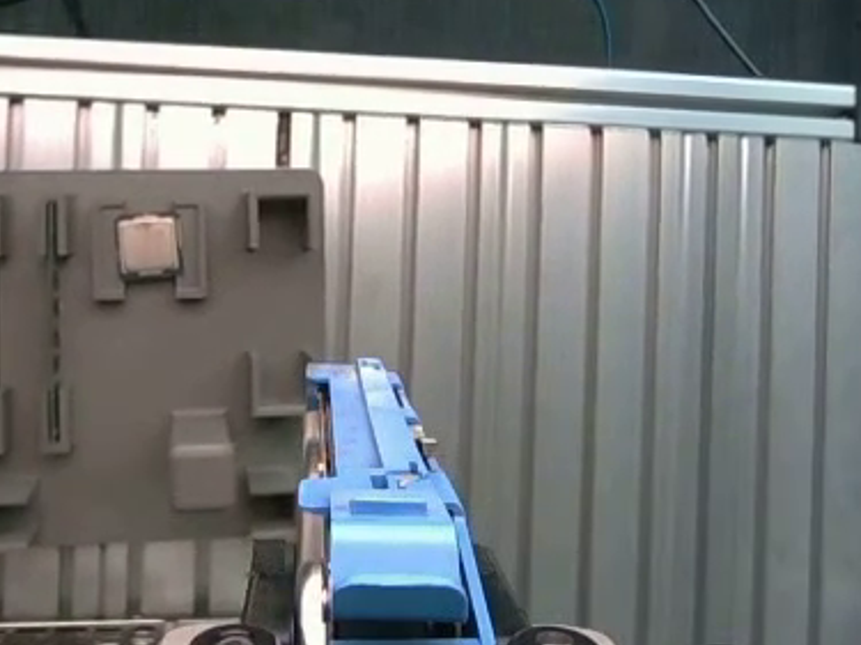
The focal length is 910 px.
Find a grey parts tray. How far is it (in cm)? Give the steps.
Position in the image: (145, 304)
Edges: (145, 173), (149, 541)
Span in pixels = √((149 − 145)² + (541 − 173)²) = 368 px
Physical span ≈ 21.6 cm
Distance from the camera = focal length × physical span / span in pixels = 910 × 21.6 / 368 = 53.4 cm
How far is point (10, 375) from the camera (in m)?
0.523
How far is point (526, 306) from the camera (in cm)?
57.1
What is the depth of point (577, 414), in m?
0.572
